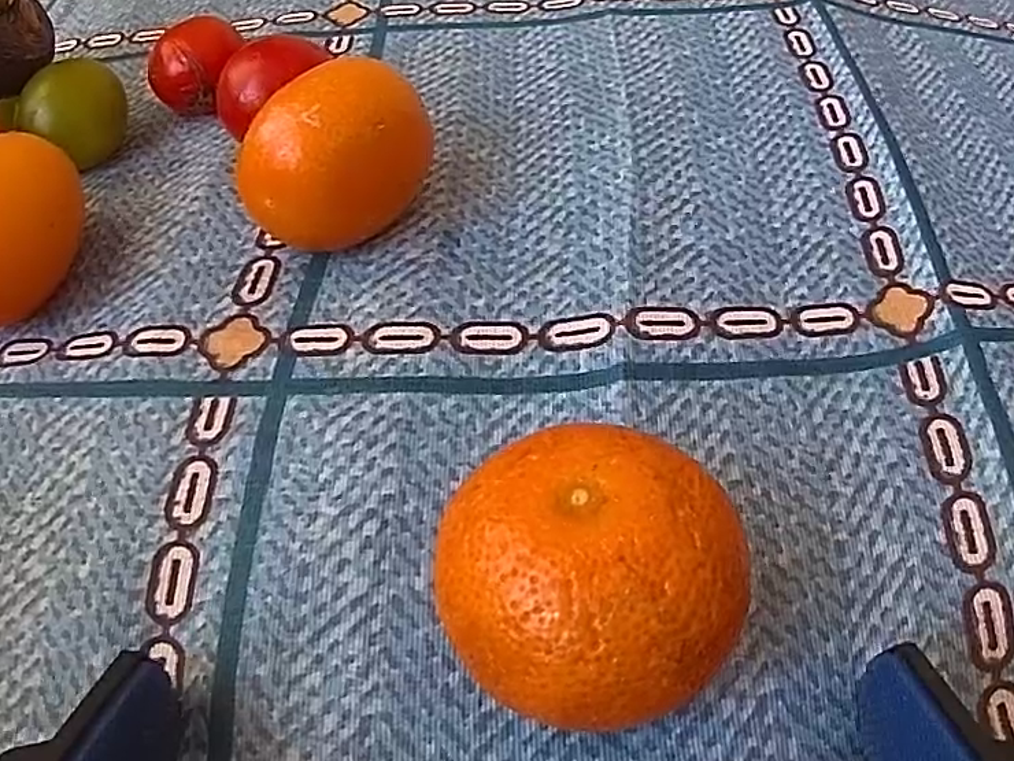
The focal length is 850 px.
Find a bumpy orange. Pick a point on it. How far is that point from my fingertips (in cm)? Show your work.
Where the fingertips would meet: pixel (520, 653), depth ≈ 12.9 cm
Bumpy orange: pixel (592, 575), depth ≈ 9.0 cm
Forward = object depth − fingertip depth = 9.0 − 12.9 = -3.9 cm
Right of the fingertips ≈ 0.7 cm
Down from the fingertips ≈ -2.0 cm
Total distance = √(forward² + right² + down²) = √((-3.9)² + 0.7² + (-2.0)²) = 4.4 cm
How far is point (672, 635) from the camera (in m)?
0.090
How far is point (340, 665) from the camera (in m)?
0.115
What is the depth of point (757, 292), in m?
0.155
